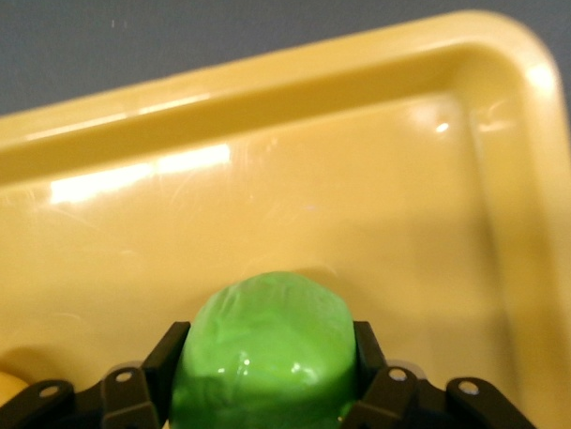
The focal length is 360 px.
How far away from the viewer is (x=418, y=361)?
0.175 meters

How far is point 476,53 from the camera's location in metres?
0.148

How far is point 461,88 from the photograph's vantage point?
16.5 centimetres

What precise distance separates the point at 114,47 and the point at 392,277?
0.177 metres

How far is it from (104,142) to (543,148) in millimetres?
187

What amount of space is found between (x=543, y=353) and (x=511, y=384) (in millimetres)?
26

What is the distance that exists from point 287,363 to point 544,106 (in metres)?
0.138

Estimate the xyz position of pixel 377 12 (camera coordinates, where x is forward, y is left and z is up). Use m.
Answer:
(0.171, -0.044, 0.096)

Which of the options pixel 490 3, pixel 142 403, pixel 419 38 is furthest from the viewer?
pixel 490 3

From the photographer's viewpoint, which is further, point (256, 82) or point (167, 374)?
point (256, 82)

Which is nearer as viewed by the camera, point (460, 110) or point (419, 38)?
point (419, 38)

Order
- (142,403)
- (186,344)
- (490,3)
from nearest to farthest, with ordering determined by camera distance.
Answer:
(142,403) → (186,344) → (490,3)

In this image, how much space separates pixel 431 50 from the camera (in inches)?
5.73

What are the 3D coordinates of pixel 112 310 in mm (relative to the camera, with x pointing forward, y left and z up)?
(184, 88, -49)

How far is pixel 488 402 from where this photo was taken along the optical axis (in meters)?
0.097

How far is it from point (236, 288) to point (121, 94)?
0.311 ft

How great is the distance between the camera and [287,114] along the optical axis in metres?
0.168

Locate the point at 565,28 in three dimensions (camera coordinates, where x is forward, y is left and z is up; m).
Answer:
(0.167, -0.131, 0.087)

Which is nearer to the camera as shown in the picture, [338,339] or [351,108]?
[338,339]

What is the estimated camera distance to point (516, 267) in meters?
0.164

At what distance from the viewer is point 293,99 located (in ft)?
0.520

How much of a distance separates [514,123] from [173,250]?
0.539 ft

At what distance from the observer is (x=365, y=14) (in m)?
0.172
